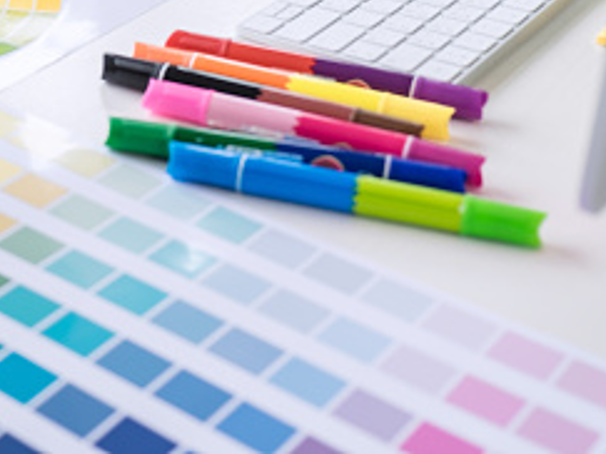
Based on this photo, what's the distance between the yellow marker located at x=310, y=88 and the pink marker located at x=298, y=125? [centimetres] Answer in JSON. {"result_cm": 2.9}
